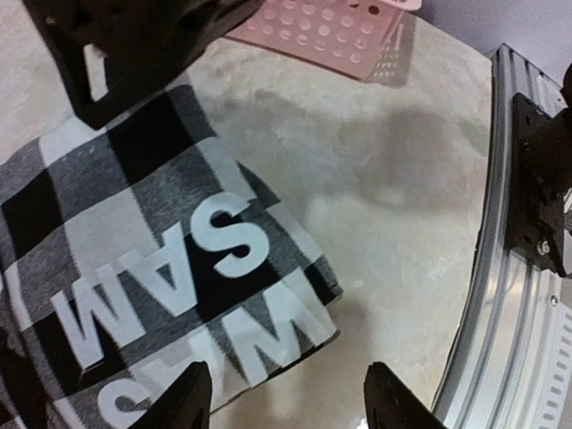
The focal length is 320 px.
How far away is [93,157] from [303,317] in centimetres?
12.9

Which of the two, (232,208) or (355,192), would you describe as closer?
(232,208)

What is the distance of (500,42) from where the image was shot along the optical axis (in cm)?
33.7

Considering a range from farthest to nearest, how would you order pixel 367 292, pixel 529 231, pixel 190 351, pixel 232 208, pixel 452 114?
pixel 452 114, pixel 529 231, pixel 367 292, pixel 232 208, pixel 190 351

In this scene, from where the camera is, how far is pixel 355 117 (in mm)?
236

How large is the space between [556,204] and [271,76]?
0.275 metres

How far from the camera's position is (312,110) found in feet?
0.764

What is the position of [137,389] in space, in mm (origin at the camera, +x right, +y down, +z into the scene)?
(-61, 72, 109)

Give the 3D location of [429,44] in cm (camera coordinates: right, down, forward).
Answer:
(15.7, -18.5, 29.4)

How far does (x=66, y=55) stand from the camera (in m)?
0.087

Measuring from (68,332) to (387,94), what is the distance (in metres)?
0.274

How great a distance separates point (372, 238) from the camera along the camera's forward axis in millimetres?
200

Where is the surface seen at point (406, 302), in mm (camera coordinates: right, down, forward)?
(75, 55, 186)

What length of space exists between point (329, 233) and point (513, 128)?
0.233 metres

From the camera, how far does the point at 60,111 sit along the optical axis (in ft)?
0.677

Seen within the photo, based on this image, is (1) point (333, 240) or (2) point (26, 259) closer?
(2) point (26, 259)

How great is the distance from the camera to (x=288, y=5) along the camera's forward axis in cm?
20.3

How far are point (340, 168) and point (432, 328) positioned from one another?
0.123 m

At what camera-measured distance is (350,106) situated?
239mm

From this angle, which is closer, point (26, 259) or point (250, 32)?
point (26, 259)

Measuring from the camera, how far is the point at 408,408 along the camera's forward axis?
6.4 cm

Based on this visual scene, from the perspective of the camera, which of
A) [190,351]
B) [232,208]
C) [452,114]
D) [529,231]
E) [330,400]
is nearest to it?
[190,351]

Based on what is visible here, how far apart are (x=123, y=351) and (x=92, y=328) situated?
0.018 m
